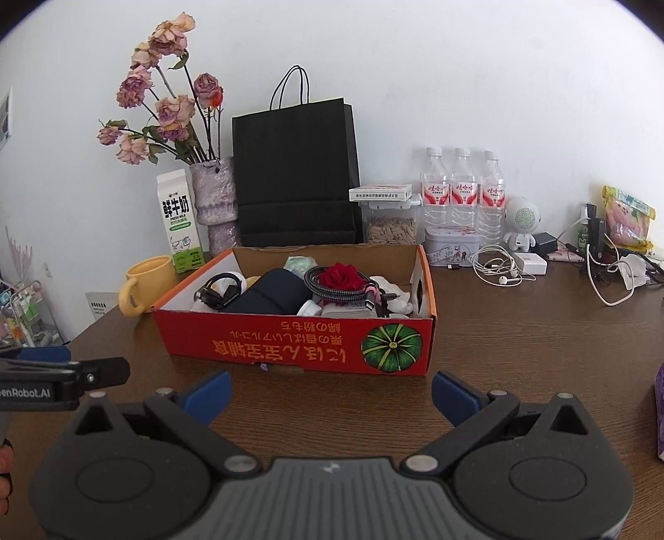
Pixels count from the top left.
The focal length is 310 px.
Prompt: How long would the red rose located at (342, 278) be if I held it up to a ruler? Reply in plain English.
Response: Roughly 5.2 centimeters at its longest.

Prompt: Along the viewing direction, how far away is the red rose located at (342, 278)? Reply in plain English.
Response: 36.3 centimeters from the camera.

